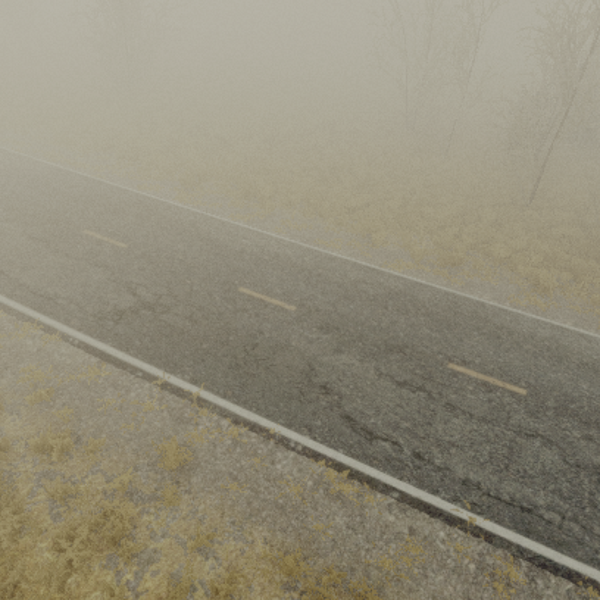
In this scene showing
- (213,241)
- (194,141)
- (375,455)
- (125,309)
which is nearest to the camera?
(375,455)

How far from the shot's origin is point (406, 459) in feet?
29.4

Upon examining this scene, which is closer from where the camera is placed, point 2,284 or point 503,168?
point 2,284

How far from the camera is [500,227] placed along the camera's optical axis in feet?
62.7

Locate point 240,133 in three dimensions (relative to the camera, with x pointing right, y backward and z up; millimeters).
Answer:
(-3298, -26094, 9245)

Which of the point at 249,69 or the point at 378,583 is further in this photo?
the point at 249,69

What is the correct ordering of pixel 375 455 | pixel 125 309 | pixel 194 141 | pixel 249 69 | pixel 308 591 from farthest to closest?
pixel 249 69 > pixel 194 141 > pixel 125 309 > pixel 375 455 > pixel 308 591

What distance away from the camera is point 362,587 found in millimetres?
6723

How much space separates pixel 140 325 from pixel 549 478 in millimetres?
9398

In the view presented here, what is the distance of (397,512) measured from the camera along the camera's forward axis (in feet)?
27.0

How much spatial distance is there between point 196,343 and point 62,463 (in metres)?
3.78

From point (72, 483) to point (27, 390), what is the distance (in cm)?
271

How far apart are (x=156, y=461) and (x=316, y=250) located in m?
8.85

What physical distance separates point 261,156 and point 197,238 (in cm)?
914

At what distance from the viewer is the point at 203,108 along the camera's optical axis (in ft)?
94.3

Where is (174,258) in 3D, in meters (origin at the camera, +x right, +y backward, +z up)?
(-3.78, -14.12, 1.27)

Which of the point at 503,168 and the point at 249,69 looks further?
the point at 249,69

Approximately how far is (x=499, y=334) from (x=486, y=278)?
3.24 m

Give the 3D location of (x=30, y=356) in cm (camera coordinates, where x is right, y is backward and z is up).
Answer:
(-612, -1061, -128)

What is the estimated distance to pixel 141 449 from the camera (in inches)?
349
